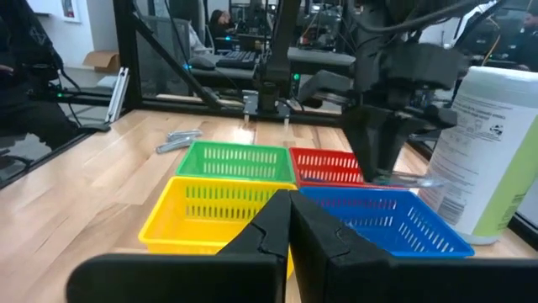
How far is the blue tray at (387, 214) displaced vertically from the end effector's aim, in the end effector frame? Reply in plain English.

I'd say 5.6 inches down.

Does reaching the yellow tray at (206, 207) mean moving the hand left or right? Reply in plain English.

The yellow tray at (206, 207)? left.

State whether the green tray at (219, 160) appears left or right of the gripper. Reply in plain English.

Going by the photo, left.

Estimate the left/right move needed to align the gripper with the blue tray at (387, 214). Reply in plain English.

It comes to 5.8 inches to the right.

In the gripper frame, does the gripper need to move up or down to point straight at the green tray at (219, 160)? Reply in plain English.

Shift down.

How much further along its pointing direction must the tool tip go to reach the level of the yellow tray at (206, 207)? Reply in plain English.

That'd be 7.9 inches.

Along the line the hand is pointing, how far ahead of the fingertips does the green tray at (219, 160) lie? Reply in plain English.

Something like 12.4 inches.

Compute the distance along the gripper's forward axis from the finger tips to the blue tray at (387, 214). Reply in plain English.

Something like 8.2 inches.

